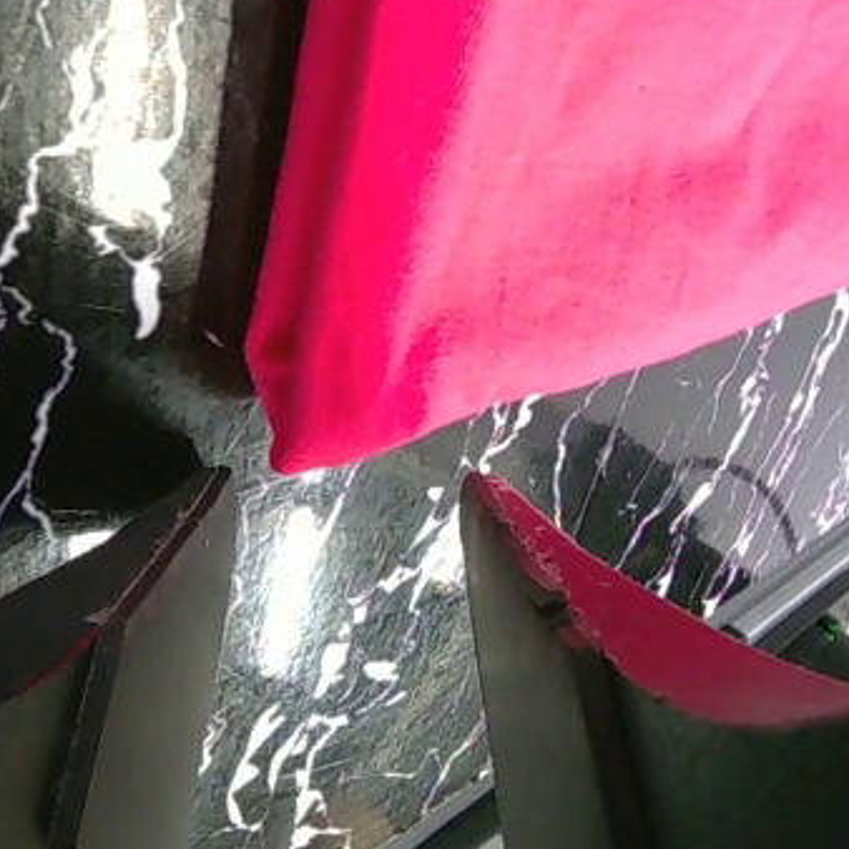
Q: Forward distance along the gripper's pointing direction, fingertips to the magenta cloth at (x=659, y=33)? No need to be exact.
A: 6 cm from the fingertips.
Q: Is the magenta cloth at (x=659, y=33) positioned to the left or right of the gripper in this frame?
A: Confirmed: right.
